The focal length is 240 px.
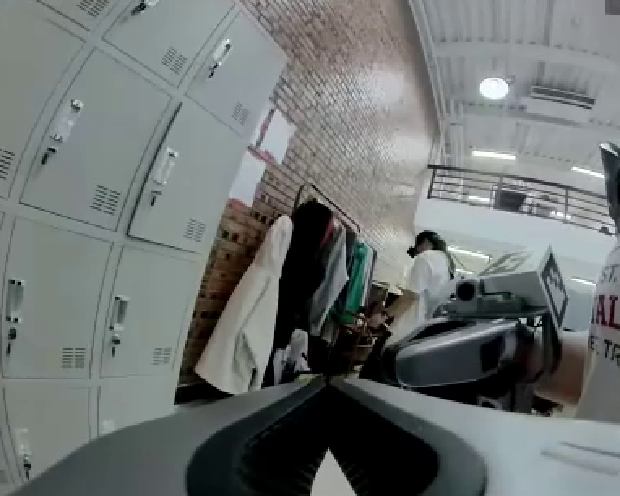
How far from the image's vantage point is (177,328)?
0.78 metres

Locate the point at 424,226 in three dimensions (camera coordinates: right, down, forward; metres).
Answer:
(2.361, -0.478, 4.776)

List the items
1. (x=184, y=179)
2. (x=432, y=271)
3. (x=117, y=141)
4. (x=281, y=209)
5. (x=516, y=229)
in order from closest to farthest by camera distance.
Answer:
(x=117, y=141)
(x=184, y=179)
(x=432, y=271)
(x=281, y=209)
(x=516, y=229)

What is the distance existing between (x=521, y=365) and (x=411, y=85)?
4.32 metres

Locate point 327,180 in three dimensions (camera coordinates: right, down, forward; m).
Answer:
(0.144, -0.584, 2.084)

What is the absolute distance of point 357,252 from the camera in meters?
1.93

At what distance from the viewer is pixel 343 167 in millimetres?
2244

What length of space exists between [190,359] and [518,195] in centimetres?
594.8

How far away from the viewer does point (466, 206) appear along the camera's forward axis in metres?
4.49

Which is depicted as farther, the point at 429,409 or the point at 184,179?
the point at 184,179

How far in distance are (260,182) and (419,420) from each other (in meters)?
1.57

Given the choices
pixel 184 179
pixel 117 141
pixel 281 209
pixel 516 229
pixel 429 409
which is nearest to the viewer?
pixel 429 409

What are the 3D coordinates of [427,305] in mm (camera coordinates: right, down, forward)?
(772, 372, 1474)

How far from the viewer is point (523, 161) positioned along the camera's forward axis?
445.2cm

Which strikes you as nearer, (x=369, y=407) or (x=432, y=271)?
(x=369, y=407)

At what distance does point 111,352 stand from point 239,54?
107.8cm

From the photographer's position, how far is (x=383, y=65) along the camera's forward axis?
2.48 metres

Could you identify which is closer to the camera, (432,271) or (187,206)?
(187,206)

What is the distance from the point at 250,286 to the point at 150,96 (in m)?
0.97

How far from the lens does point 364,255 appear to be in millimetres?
1978

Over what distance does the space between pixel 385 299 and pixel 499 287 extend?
244.2cm

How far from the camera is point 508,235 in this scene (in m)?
3.96

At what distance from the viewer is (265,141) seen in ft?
4.83
